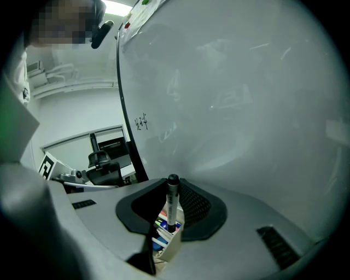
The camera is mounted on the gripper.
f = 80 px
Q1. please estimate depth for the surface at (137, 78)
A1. 5.0in

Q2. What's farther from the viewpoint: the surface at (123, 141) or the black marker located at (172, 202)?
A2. The surface at (123, 141)

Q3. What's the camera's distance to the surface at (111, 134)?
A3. 71.8in

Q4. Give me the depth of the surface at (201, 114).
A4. 3.0in

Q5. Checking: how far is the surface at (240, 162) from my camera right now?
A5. 2.4in

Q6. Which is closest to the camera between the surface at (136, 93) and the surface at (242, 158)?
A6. The surface at (242, 158)

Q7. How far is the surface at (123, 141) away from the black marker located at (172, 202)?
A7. 93.6in

